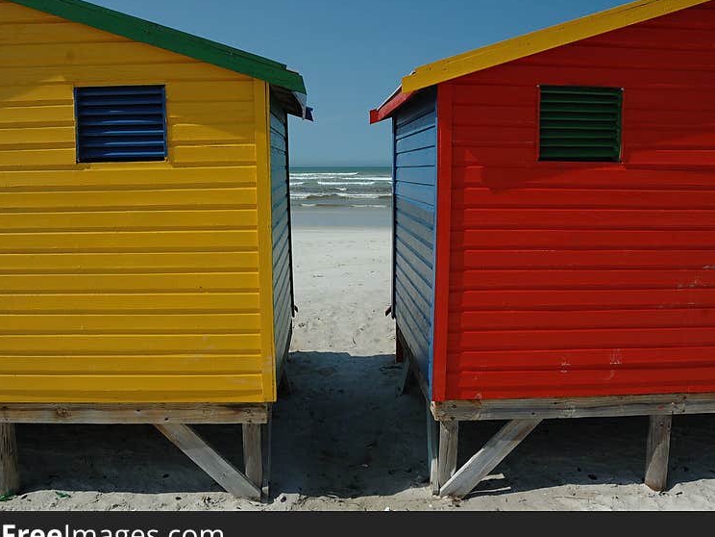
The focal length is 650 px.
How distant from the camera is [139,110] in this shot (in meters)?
5.73

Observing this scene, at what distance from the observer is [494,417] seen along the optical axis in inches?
250

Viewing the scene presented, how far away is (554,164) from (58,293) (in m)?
4.72

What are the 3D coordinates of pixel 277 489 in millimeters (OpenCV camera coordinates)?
(-829, 2276, 6664)

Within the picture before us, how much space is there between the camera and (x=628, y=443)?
7.61m

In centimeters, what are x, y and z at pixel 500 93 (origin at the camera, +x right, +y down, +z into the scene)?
(128, -157, 583)

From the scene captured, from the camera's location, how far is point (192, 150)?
5721mm

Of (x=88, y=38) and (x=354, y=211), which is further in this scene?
(x=354, y=211)

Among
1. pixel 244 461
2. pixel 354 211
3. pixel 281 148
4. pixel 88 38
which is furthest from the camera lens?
pixel 354 211

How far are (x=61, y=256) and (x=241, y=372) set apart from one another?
1.97m

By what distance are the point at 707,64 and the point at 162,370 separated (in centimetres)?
578

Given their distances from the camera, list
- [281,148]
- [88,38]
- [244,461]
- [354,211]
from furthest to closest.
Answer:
[354,211] > [281,148] > [244,461] > [88,38]

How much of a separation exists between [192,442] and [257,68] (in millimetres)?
3644

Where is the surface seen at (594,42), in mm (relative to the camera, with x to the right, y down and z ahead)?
(2136, -2034, 5864)

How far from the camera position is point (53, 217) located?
19.0 ft

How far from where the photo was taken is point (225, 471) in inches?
254

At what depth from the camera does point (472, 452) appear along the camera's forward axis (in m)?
7.60

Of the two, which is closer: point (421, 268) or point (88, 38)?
point (88, 38)

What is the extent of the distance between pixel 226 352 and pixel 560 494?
365 cm

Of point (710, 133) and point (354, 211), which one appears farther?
point (354, 211)

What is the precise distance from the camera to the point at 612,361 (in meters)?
6.29

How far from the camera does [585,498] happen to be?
21.5 ft

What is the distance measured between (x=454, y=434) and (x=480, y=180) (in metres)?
2.54
